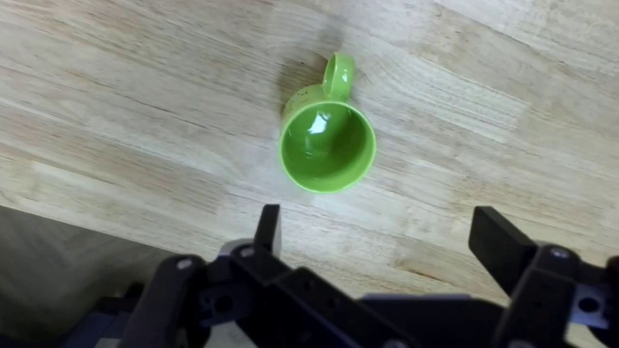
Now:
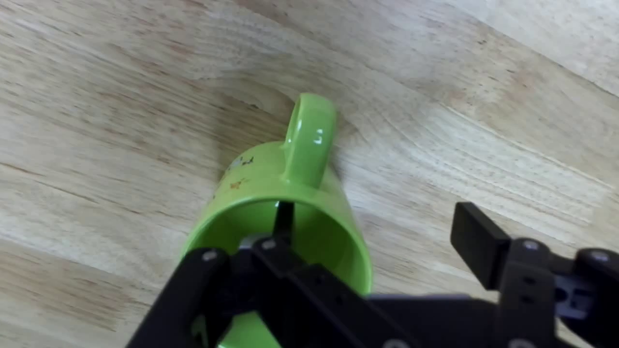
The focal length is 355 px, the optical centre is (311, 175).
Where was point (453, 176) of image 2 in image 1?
[426, 101]
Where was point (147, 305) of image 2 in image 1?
[237, 196]
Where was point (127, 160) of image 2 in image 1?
[226, 101]
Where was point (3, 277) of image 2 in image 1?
[150, 180]
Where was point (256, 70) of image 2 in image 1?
[303, 41]
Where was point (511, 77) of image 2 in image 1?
[458, 35]
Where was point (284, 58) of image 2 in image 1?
[319, 32]
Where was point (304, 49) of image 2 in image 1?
[331, 26]
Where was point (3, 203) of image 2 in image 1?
[153, 132]
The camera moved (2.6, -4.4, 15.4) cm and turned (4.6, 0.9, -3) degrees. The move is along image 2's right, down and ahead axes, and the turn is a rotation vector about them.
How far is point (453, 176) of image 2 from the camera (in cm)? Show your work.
Same point in image 1: (426, 101)
Lens distortion: small
Without the rotation = (426, 101) rotated by (-4.6, -0.9, 3) degrees = (421, 136)
Shift in y = 136 − 176 = -40 px
Pixels from centre = 136 − 175 = -39 px
Depth = (focal length × move down − pixels from centre × move ahead) ÷ shift = (355 × (-4.4) − (-39) × 15.4) ÷ (-40) = (-1562 − (-600.6)) ÷ (-40) = -961.4 ÷ (-40) = 24.0 cm
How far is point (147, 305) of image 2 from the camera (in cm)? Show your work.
Same point in image 1: (237, 196)
Lens distortion: small
Without the rotation = (237, 196) rotated by (-4.6, -0.9, 3) degrees = (229, 221)
Shift in y = 221 − 305 = -84 px
Pixels from centre = 221 − 175 = 46 px
Depth = (focal length × move down − pixels from centre × move ahead) ÷ shift = (355 × (-4.4) − 46 × 15.4) ÷ (-84) = (-1562 − 708.4) ÷ (-84) = -2270.4 ÷ (-84) = 27.0 cm
